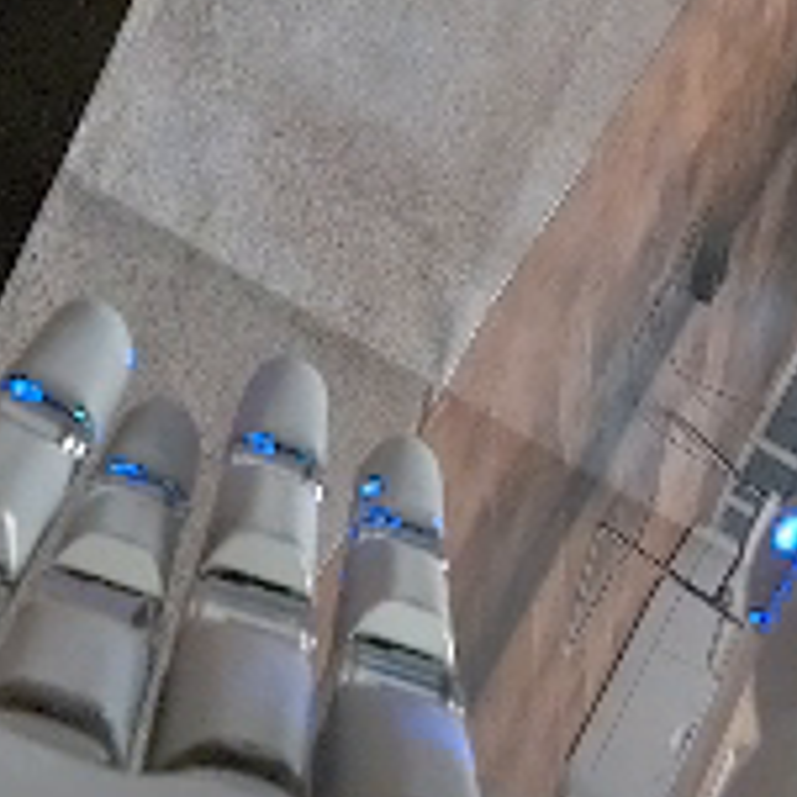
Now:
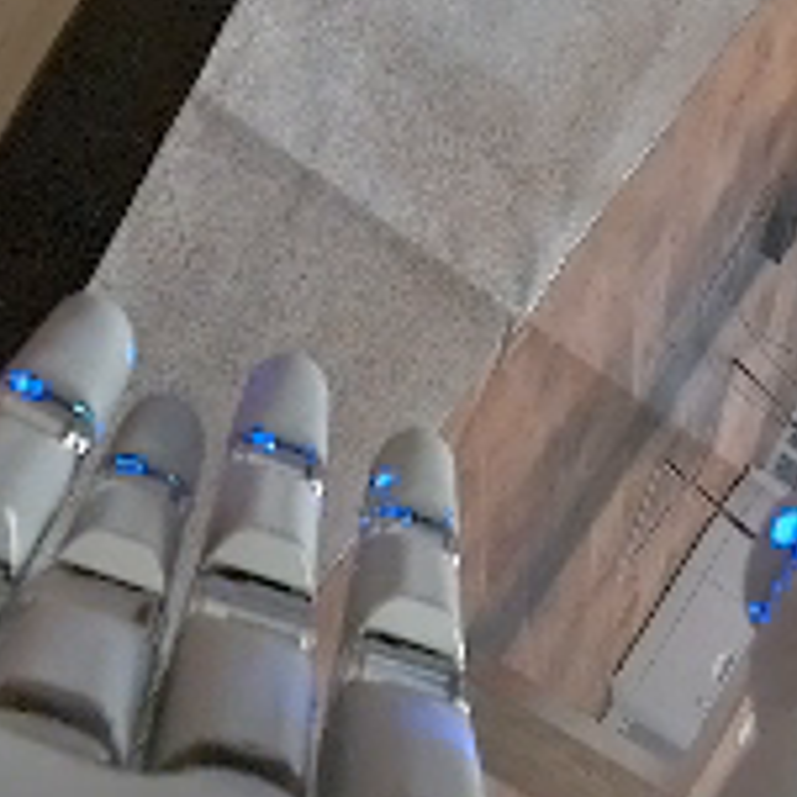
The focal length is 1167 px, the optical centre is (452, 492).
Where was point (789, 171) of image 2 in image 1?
[713, 207]
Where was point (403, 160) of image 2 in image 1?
[300, 228]
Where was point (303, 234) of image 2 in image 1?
[195, 317]
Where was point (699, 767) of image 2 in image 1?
out of view
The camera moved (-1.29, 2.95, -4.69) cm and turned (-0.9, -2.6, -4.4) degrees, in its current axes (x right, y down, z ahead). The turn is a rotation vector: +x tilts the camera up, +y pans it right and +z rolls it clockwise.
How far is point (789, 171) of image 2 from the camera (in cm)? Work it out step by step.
In image 1: (713, 207)
Lens distortion: small, but non-square pixels can throw off triangulation
Depth ≈ 64.4 cm
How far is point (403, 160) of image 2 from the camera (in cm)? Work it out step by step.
In image 1: (300, 228)
Lens distortion: small, but non-square pixels can throw off triangulation
Depth ≈ 59.6 cm
